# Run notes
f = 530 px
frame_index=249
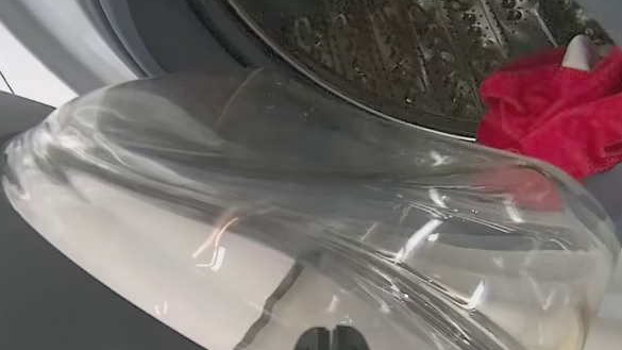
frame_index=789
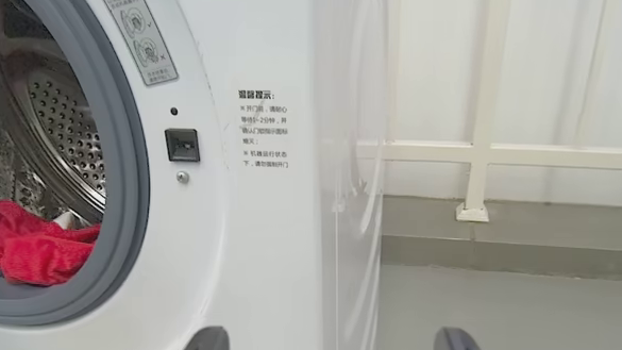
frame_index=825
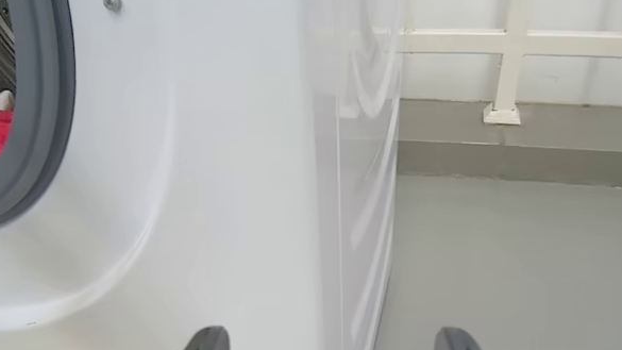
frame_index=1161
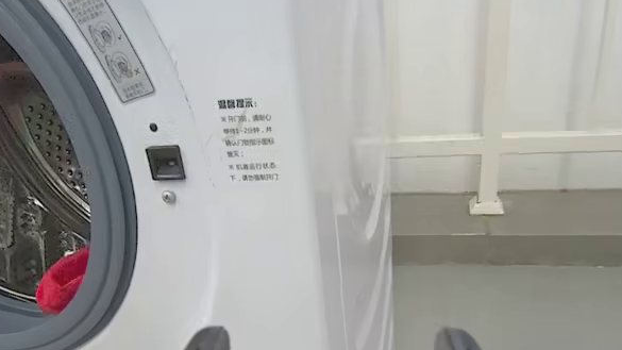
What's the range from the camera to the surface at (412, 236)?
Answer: ~45.9 in
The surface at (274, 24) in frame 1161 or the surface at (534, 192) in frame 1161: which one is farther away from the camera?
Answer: the surface at (534, 192) in frame 1161
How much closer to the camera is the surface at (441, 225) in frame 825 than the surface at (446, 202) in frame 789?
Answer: 17.0 in
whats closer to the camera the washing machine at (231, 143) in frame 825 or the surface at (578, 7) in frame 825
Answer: the washing machine at (231, 143) in frame 825
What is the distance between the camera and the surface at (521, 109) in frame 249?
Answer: ~15.0 in
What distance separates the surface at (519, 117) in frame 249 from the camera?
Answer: ~15.1 in
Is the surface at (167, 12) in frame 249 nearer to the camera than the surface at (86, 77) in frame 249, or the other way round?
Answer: the surface at (167, 12) in frame 249
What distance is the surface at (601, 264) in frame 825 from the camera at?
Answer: ~31.7 in
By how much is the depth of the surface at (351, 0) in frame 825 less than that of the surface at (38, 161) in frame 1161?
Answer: 19.4 in
